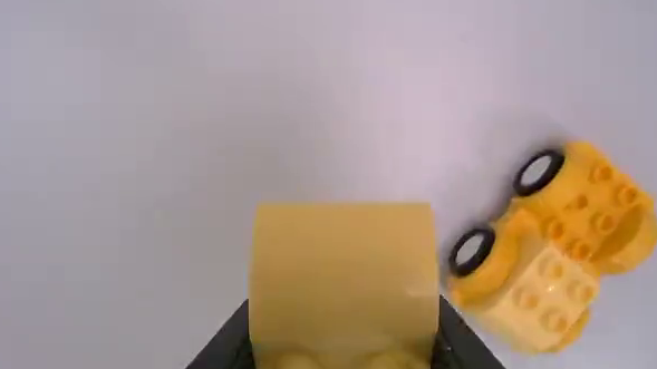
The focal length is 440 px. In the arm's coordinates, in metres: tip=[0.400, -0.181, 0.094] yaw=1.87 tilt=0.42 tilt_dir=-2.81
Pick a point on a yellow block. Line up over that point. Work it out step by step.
Yellow block: at (344, 273)
Spot straight below the gripper: (344, 318)
Error right in the image ~ 0.000 m
Error up in the image ~ 0.016 m
Image right, in the arm's axes = (cos(yaw), sin(yaw)) = (cos(1.87), sin(1.87)) = (-0.295, 0.956)
Image up, in the arm's axes = (-sin(yaw), cos(yaw)) = (-0.956, -0.295)
Move = error right * image right + error up * image up = 0.000 * (-0.295, 0.956) + 0.016 * (-0.956, -0.295) = (-0.015, -0.005) m
Goal = tip + move = (0.400, -0.181) + (-0.015, -0.005) = (0.385, -0.186) m
Length of the move = sqrt((-0.015)**2 + (-0.005)**2) = 0.016 m
Lined up to begin with (within 0.02 m)? 0.016 < 0.02, so yes
